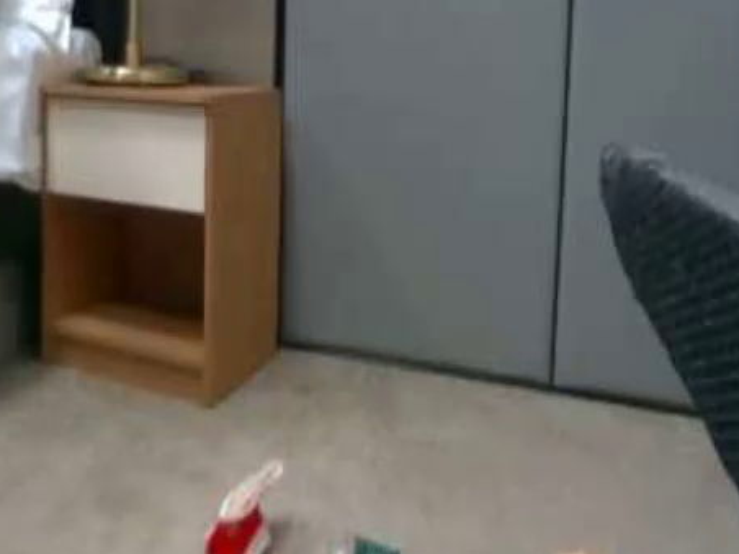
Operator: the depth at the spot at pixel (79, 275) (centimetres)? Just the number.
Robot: 156.2
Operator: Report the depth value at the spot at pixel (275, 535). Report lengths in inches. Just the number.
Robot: 42.3
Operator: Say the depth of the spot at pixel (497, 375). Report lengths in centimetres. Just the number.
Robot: 166.0
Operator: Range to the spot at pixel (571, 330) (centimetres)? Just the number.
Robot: 162.4
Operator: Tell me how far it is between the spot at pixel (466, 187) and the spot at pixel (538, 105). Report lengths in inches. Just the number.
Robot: 6.8
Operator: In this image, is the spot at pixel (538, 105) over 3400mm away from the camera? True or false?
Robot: false
